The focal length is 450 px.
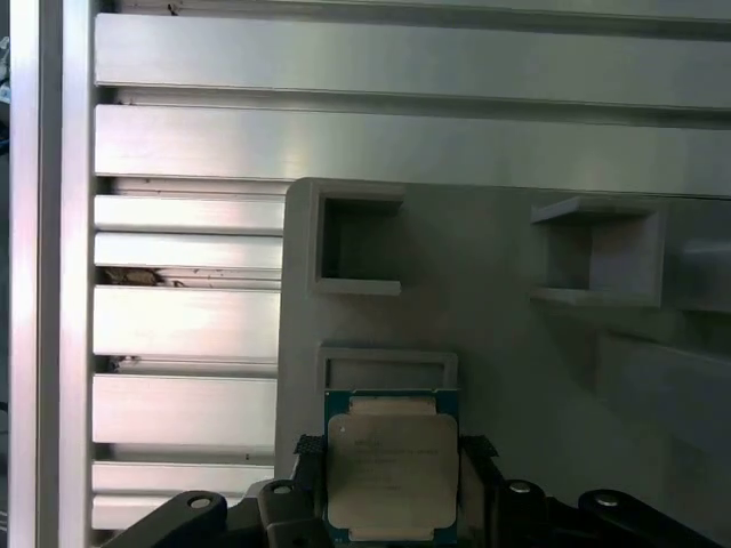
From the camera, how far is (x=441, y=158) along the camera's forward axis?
200 mm

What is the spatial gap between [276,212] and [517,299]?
0.113 metres

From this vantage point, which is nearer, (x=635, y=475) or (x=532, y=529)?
(x=532, y=529)

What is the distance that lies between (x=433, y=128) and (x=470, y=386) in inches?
4.53

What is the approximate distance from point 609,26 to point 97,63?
228 mm

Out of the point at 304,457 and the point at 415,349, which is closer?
the point at 304,457

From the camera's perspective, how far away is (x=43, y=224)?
196 millimetres

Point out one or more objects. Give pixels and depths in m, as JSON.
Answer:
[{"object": "cpu", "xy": [391, 475], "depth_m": 0.140}]

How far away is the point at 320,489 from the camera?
0.409 ft

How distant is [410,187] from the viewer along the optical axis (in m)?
0.195

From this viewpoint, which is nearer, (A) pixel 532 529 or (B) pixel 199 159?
(A) pixel 532 529

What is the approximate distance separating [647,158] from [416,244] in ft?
0.372

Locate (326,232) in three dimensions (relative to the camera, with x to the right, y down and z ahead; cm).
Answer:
(-1.5, -1.8, 17.2)

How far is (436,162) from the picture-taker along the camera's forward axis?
20.0 centimetres

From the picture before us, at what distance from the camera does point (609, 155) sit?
202 millimetres

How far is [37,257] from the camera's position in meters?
0.195

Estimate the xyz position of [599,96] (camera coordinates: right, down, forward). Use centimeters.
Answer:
(10.5, -8.2, 20.1)

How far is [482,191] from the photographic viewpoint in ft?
0.642
